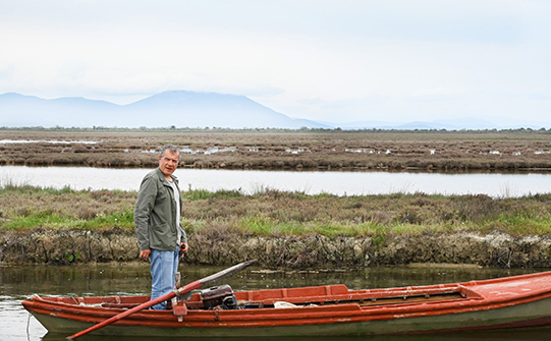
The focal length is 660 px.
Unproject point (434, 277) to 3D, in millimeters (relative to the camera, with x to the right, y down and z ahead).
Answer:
(3859, 2592, 16130)

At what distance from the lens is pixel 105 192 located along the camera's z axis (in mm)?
26180

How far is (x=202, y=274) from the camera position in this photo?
1656cm

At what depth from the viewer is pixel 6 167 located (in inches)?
2068

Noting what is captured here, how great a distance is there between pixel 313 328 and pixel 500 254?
316 inches

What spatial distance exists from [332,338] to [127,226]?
8.90 meters

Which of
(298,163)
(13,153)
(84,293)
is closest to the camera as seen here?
(84,293)

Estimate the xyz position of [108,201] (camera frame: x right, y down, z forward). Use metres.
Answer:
(-6.01, 1.09, 24.06)

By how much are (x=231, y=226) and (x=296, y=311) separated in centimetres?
759

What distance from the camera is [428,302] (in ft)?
36.6

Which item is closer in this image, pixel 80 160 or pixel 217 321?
pixel 217 321

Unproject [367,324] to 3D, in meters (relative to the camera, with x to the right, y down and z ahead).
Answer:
(1.51, 2.53, 11.00)

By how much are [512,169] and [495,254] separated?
38.3 m

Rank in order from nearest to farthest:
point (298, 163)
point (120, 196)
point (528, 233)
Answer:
point (528, 233) < point (120, 196) < point (298, 163)

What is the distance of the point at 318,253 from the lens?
17.2 meters

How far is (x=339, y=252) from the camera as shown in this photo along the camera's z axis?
1727 centimetres

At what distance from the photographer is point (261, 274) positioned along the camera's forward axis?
1661 centimetres

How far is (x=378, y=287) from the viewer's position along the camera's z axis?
15.0 m

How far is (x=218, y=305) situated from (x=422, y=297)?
140 inches

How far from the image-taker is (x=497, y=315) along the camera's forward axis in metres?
11.2

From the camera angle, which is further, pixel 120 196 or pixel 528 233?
pixel 120 196

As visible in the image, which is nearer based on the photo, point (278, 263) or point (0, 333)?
point (0, 333)

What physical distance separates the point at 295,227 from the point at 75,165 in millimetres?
41833
